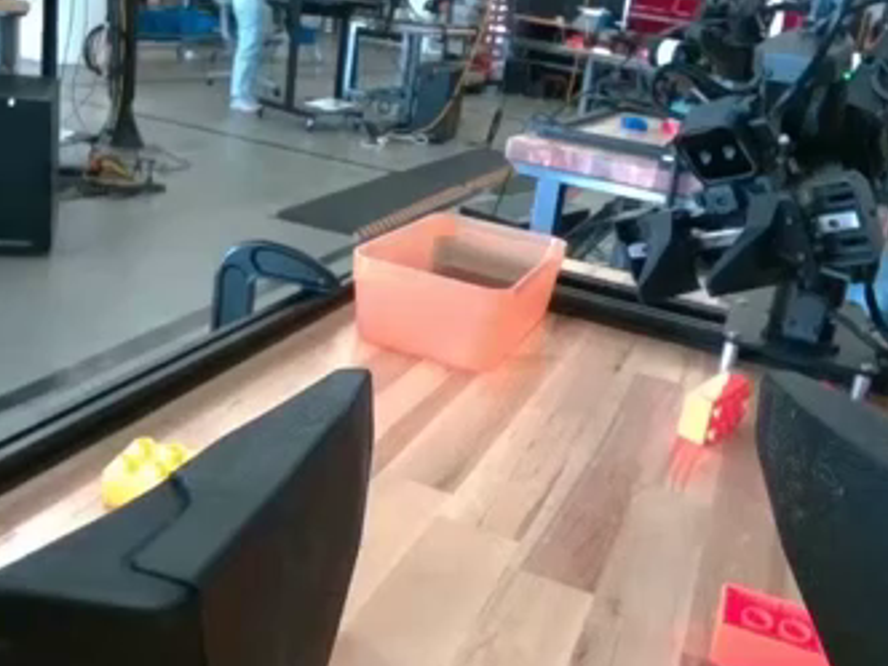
Project the centers of the yellow-orange studded plastic brick at (132, 466) and the block at (768, 645) onto the image's horizontal axis. Which end of the resulting interval, right or left, comes from the block at (768, 645)?

right

If you traced a finger across the picture starting from its right side, would it hit the yellow-orange studded plastic brick at (132, 466) after the block at (768, 645)?

yes

Cropping slivers off the image's lower edge, which object is lost sooner, the block at (768, 645) or the yellow-orange studded plastic brick at (132, 466)?

the block

